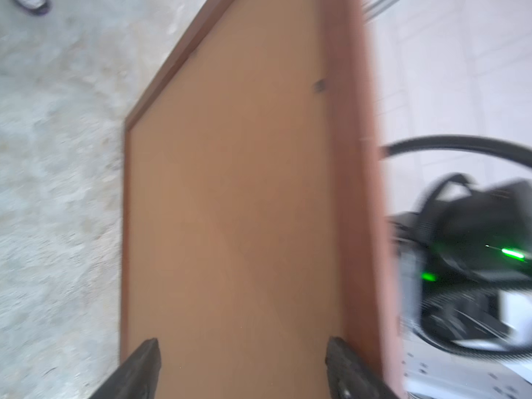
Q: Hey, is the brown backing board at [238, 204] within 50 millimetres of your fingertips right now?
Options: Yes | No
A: No
